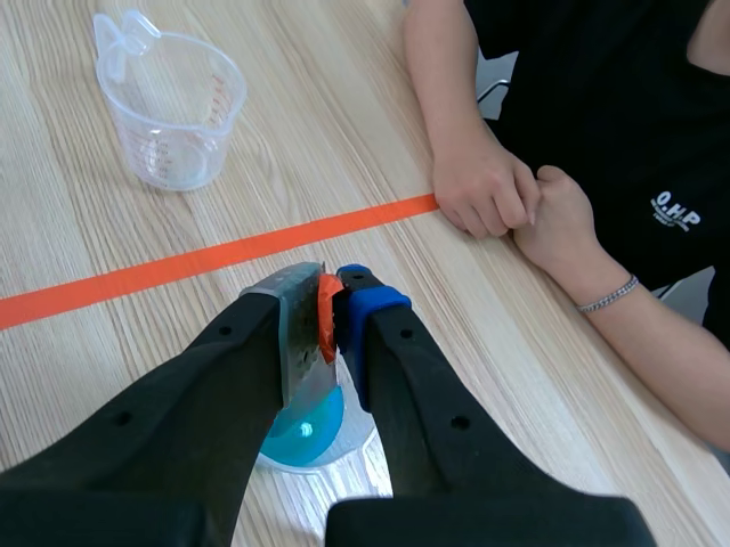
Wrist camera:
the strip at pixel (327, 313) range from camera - 122 mm
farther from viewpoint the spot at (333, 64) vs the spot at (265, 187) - the spot at (333, 64)
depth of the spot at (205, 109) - 366 mm
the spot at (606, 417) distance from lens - 430 mm
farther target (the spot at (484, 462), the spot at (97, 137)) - the spot at (97, 137)
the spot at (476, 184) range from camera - 428 mm
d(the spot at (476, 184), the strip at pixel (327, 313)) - 340 mm
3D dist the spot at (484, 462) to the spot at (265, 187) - 367 mm
